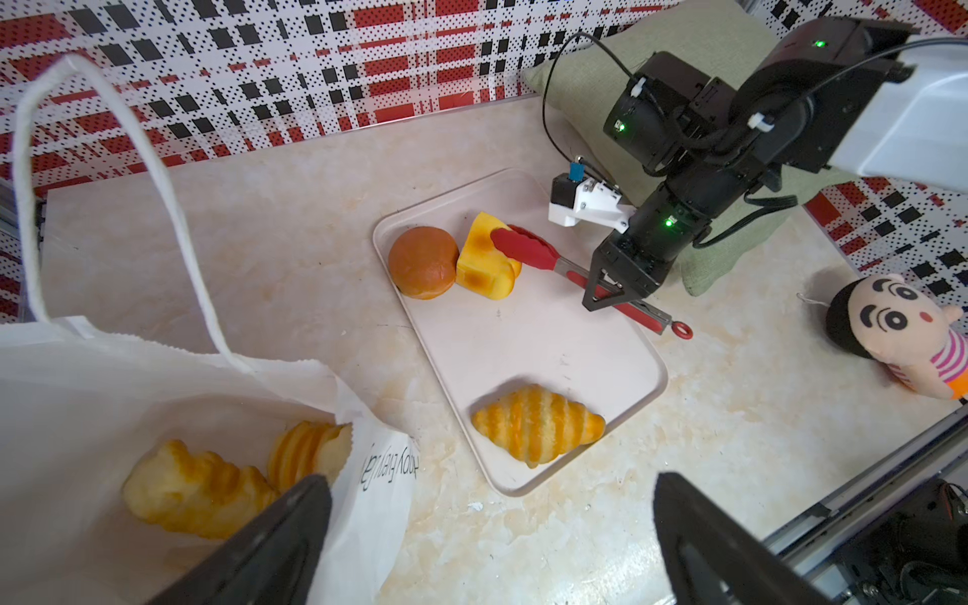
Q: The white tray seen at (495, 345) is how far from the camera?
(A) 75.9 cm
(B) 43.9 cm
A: B
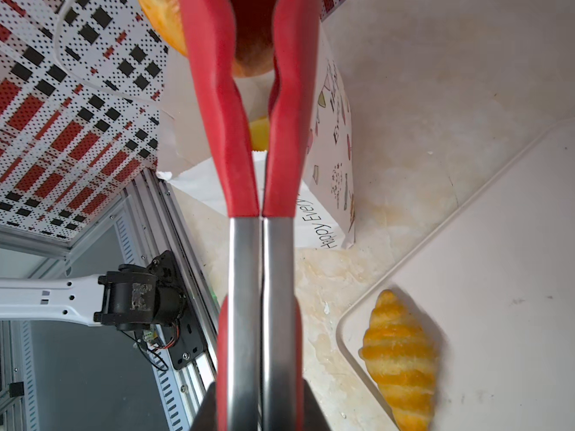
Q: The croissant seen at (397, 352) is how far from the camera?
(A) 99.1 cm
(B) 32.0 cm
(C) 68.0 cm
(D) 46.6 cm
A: B
